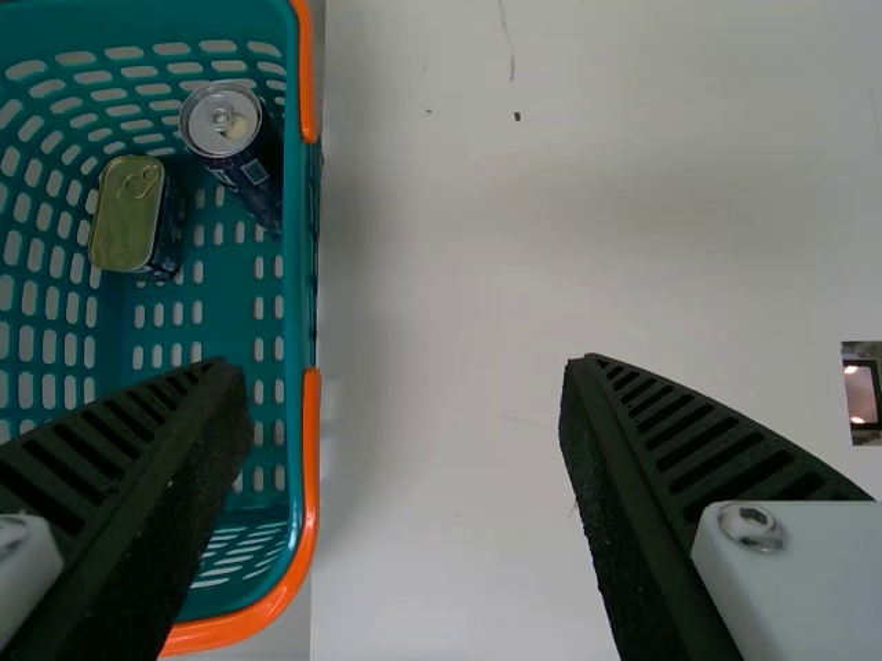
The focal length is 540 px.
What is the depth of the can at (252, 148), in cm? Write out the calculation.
Actual span ≈ 5.1 cm
Endpoints: (218, 178), (275, 129)
Span in the image = √((275 − 218)² + (178 − 129)²) = 75 px
Distance = focal length × actual span / span in the image = 540 × 5.1 / 75 = 36.7 cm
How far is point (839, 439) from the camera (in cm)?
30.6
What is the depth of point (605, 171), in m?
0.340
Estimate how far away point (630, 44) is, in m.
0.355
